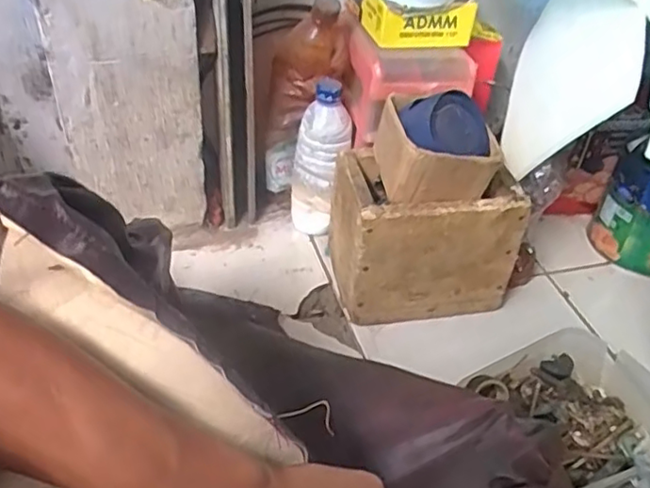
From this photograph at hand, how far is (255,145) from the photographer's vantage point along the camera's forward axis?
2.765 ft

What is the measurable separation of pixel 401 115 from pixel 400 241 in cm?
14.0

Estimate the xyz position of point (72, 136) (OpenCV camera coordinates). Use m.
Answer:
(-0.287, -0.122, 0.709)

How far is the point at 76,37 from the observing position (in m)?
0.65

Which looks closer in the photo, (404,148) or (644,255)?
(404,148)

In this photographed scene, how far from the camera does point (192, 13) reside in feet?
2.25

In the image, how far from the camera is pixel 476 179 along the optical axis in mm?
671

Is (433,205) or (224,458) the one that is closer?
(224,458)

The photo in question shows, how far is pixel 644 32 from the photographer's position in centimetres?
60.5

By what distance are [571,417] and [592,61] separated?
0.37m

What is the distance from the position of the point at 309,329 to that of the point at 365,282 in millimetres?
91

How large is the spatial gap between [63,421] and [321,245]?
59.6 cm

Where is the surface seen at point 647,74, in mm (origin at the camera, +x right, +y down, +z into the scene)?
(303, -159, 587)

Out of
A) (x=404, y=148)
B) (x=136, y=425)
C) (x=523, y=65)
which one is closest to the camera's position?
(x=136, y=425)

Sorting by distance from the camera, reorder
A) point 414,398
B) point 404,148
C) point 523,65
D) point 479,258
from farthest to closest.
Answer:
1. point 523,65
2. point 479,258
3. point 404,148
4. point 414,398

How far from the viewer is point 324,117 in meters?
0.78

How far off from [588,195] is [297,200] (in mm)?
440

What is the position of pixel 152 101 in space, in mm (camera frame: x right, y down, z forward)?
(-198, -164, 717)

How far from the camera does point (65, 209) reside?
0.32 meters

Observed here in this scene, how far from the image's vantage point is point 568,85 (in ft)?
2.24

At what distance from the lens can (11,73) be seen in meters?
0.75

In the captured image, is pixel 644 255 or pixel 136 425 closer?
pixel 136 425

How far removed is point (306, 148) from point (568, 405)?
1.408ft
